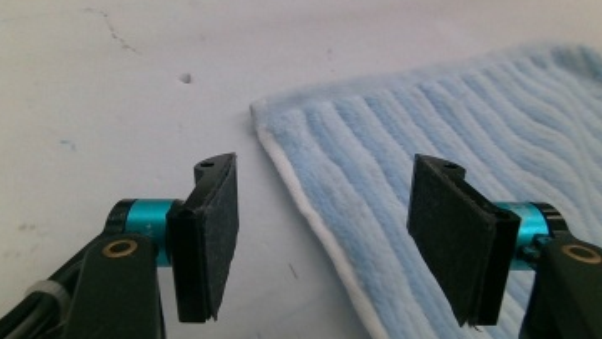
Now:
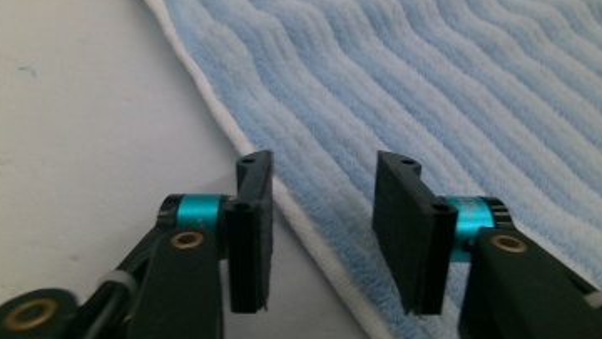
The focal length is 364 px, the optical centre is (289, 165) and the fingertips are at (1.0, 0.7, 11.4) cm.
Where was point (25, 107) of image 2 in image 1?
[65, 180]
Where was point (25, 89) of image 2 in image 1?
[64, 162]
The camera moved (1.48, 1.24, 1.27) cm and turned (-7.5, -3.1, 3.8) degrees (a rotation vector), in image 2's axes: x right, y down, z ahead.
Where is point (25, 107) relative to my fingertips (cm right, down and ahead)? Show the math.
Same point in image 1: (65, 180)
Lens distortion: small
Corrected for the turn = (65, 180) rotated by (7.5, 3.1, -3.8) degrees = (91, 146)
Shift in x = 91 - 25 = 66 px
Pixels from centre = 91 - 289 = -198 px
Depth = (focal length * move right - pixels from centre * move ahead) / shift = (364 * 1.48 - (-198) * 1.27) / 66 = (538.72 - (-251.46)) / 66 = 790.18 / 66 = 12.0 cm
Right of the camera = (x - centre x) * depth / focal length = (25 - 289) * 12.0 / 364 = -8.7 cm
Down from the camera = (y - centre y) * depth / focal length = (107 - 165) * 12.0 / 364 = -1.9 cm
From the fingertips = (right, down, depth) - fingertips = (-8.7, -1.9, 12.0) - (1.0, 0.7, 11.4) = (-9.7, -2.6, 0.6) cm
Between the fingers? no
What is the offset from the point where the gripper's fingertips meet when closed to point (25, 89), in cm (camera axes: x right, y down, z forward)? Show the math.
Same point in image 1: (64, 162)
Lens distortion: small
Corrected for the turn = (64, 162) rotated by (7.5, 3.1, -3.8) degrees = (88, 129)
Shift in x = 88 - 25 = 63 px
Pixels from centre = 88 - 289 = -201 px
Depth = (focal length * move right - pixels from centre * move ahead) / shift = (364 * 1.48 - (-201) * 1.27) / 63 = (538.72 - (-255.27)) / 63 = 793.99 / 63 = 12.6 cm
Right of the camera = (x - centre x) * depth / focal length = (25 - 289) * 12.6 / 364 = -9.1 cm
Down from the camera = (y - centre y) * depth / focal length = (89 - 165) * 12.6 / 364 = -2.6 cm
From the fingertips = (right, down, depth) - fingertips = (-9.1, -2.6, 12.6) - (1.0, 0.7, 11.4) = (-10.1, -3.3, 1.2) cm
Between the fingers? no
